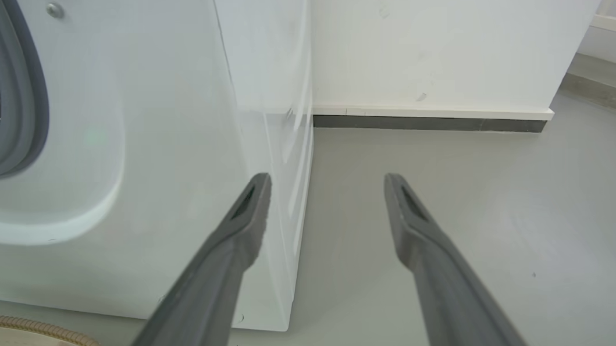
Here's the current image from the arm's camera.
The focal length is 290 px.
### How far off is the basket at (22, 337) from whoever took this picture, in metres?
The basket at (22, 337) appears at a camera distance of 0.344 m.

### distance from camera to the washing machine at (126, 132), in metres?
The depth of the washing machine at (126, 132) is 0.195 m.

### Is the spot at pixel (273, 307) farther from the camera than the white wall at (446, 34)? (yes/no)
no

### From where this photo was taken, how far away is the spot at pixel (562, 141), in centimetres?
The spot at pixel (562, 141) lies at roughly 77.2 cm from the camera.

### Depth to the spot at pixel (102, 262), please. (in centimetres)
Seen from the camera, the spot at pixel (102, 262) lies at a depth of 32.7 cm.

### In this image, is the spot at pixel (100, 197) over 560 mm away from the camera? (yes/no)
no

